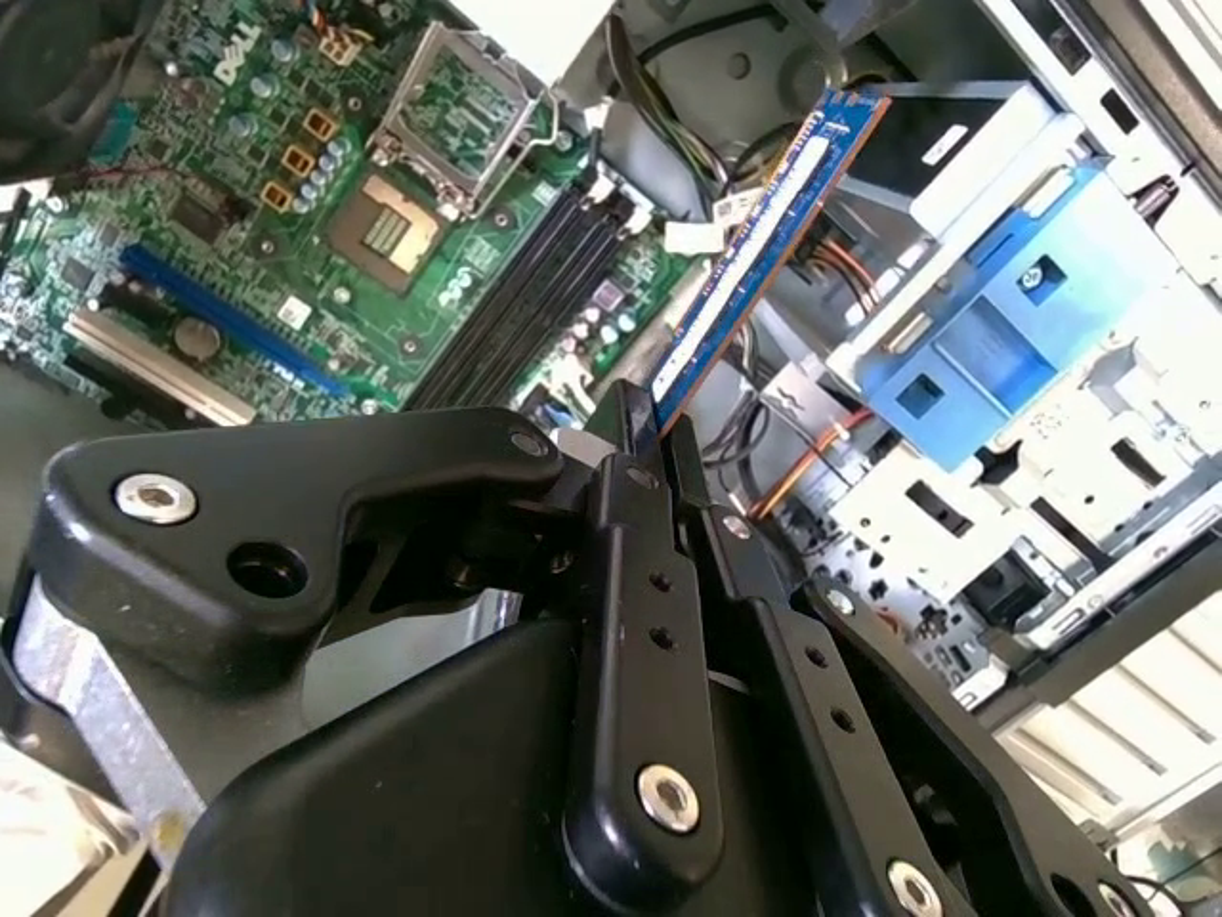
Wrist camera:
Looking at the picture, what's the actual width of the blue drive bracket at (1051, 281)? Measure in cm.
Around 4.1 centimeters.
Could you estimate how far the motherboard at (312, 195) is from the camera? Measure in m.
Around 0.324 meters.
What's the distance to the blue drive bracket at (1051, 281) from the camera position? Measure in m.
Around 0.210 meters.
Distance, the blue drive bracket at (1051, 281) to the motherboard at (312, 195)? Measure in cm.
Around 28.4 centimeters.
